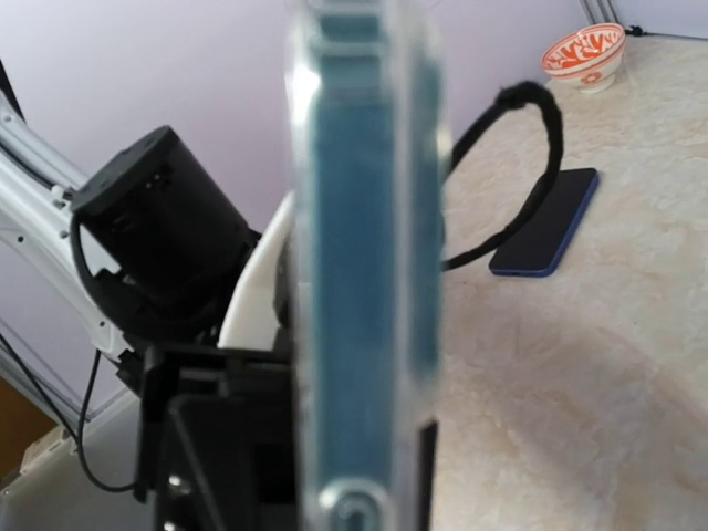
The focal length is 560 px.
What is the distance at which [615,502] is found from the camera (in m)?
0.307

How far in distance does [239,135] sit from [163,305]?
0.531 metres

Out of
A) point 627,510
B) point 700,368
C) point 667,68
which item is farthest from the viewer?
point 667,68

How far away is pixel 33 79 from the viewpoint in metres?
0.625

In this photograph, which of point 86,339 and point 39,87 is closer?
point 39,87

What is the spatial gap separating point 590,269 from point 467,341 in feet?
0.406

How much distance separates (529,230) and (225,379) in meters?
0.430

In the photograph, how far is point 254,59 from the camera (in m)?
0.699

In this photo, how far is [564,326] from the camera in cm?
43.5

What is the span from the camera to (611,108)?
631 millimetres

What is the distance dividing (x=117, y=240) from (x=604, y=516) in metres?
0.307

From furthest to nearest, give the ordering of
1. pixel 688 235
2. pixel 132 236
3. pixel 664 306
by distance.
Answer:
pixel 688 235 → pixel 664 306 → pixel 132 236

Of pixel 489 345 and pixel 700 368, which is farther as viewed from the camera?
pixel 489 345

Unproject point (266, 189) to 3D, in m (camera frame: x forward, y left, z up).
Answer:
(0.770, 0.114, 0.105)

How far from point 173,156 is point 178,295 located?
0.059 m

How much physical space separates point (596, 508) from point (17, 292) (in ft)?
2.409

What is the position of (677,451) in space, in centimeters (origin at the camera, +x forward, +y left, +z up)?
(30.6, -20.1, -11.3)

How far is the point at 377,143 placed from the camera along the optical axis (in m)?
0.063

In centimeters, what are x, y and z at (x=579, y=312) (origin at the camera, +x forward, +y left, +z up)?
(43.6, -18.6, -3.8)

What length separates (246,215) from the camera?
77.6cm

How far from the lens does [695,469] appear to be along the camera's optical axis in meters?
0.291

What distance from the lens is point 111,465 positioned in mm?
668

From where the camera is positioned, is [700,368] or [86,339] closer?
[700,368]
